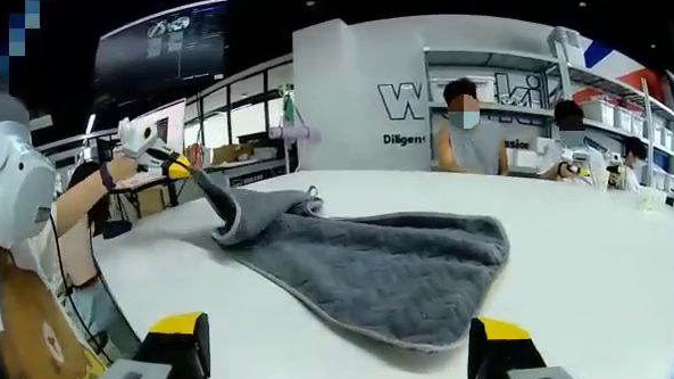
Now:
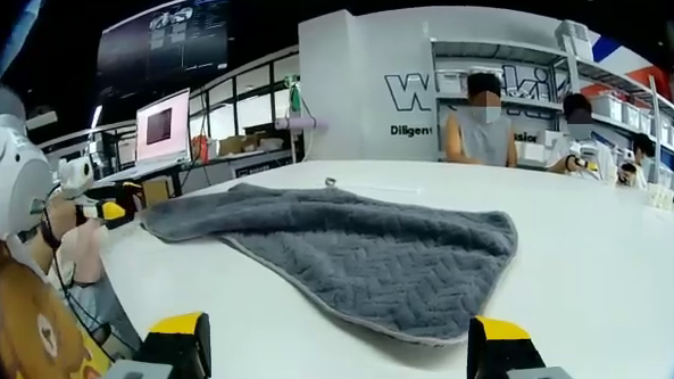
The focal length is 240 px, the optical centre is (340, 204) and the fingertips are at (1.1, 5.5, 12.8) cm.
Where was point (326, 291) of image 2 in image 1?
[326, 302]
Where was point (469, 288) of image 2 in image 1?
[462, 297]
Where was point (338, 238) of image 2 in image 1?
[336, 250]
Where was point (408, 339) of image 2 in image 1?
[405, 346]
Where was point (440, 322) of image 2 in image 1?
[435, 330]
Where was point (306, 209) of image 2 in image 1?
[303, 221]
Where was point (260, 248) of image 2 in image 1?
[260, 260]
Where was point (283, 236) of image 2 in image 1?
[282, 247]
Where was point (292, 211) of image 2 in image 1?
[289, 222]
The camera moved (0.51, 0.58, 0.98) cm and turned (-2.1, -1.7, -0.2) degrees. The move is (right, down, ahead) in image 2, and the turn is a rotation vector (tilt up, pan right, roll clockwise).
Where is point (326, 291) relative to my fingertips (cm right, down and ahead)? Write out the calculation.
Same point in image 1: (326, 302)
Lens distortion: small
Without the rotation = (326, 302) rotated by (2.1, 1.7, 0.2) degrees = (333, 292)
Parallax in x = 333 − 326 = 7 px, too small to triangulate
Depth by eye ≈ 21.3 cm
Right of the camera ≈ -1.2 cm
Down from the camera ≈ 8.2 cm
Offset = (right, down, depth) − fingertips = (-1.2, 8.2, 21.3) − (1.1, 5.5, 12.8) = (-2.3, 2.7, 8.5) cm
If I closed now, would that point be between the fingertips? no
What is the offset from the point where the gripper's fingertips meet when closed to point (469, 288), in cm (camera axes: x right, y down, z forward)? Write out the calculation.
Same point in image 1: (462, 297)
Lens distortion: too large to triangulate
Depth by eye ≈ 19.1 cm
Right of the camera ≈ 12.2 cm
Down from the camera ≈ 7.9 cm
Offset = (right, down, depth) − fingertips = (12.2, 7.9, 19.1) − (1.1, 5.5, 12.8) = (11.1, 2.4, 6.3) cm
If I closed now, would that point be between the fingertips? no
